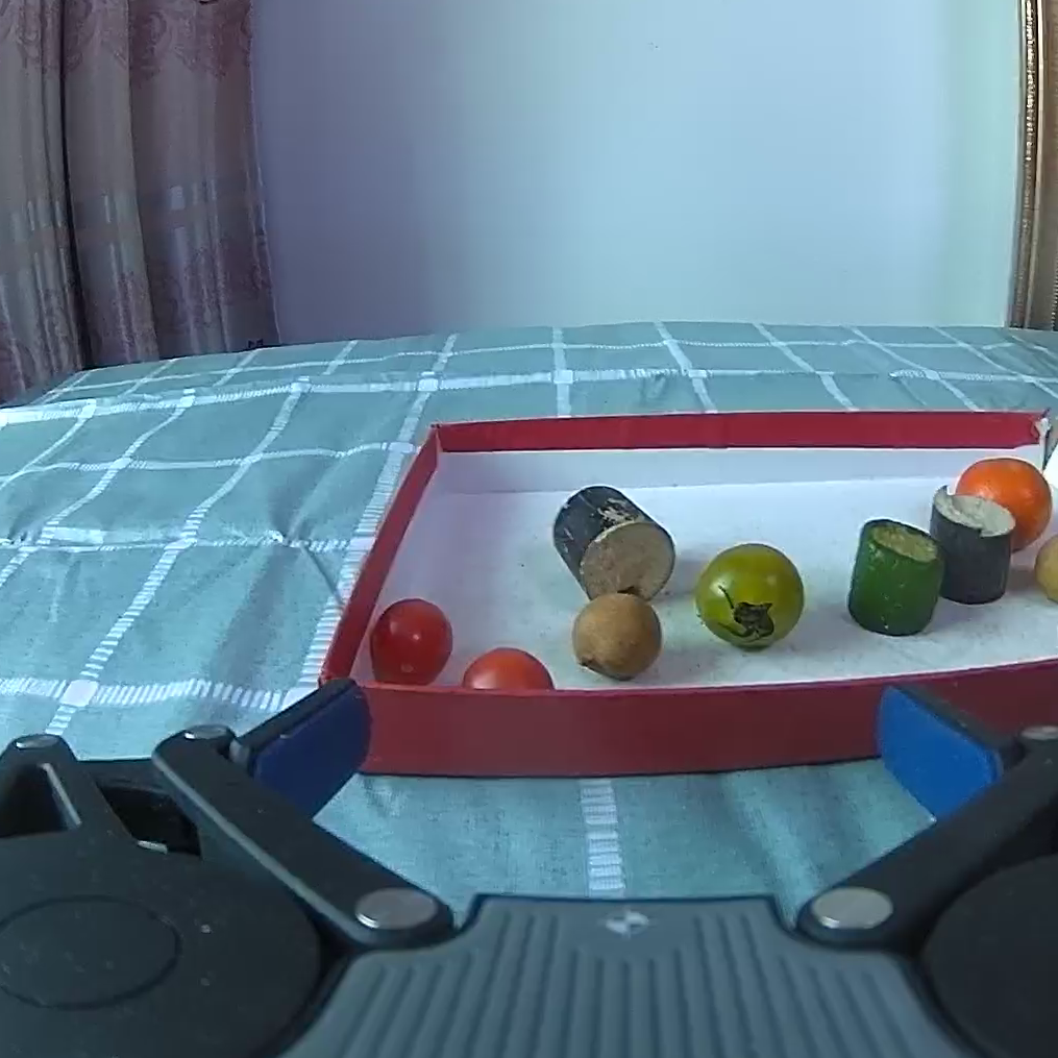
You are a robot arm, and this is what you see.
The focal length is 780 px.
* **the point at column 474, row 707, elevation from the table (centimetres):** 3
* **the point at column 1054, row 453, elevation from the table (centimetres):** 2
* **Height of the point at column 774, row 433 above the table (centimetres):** 3
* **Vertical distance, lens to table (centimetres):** 15
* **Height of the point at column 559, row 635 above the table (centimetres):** 0
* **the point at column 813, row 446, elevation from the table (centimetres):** 2
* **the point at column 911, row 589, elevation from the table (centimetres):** 2
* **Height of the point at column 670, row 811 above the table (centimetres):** 0
